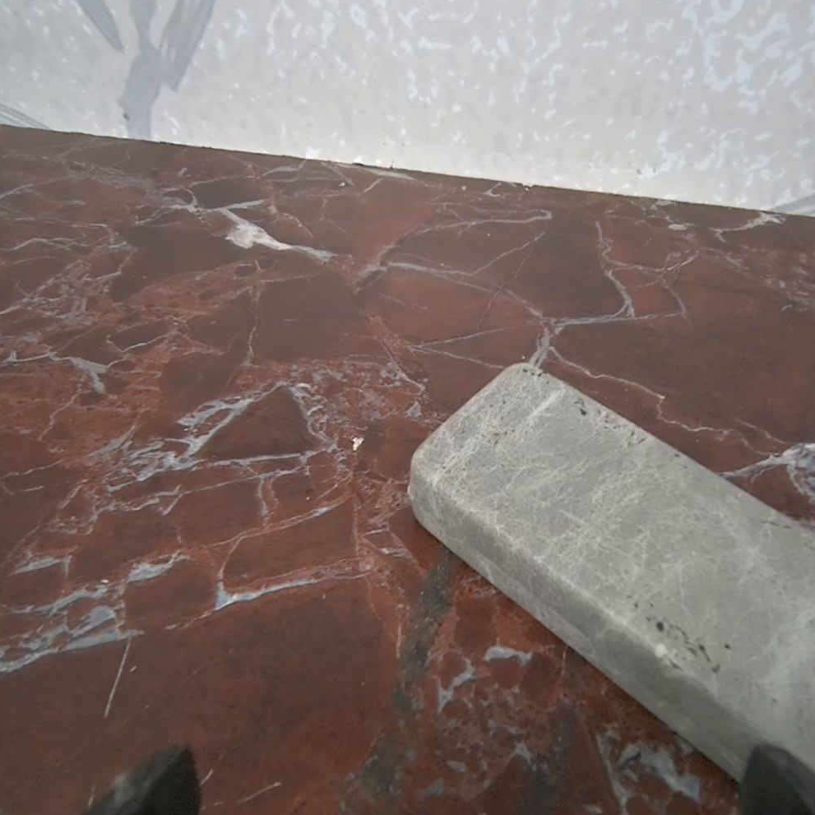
### How far from the tips of my gripper is the grey brick at pixel (678, 572)?
It's 3.6 inches.

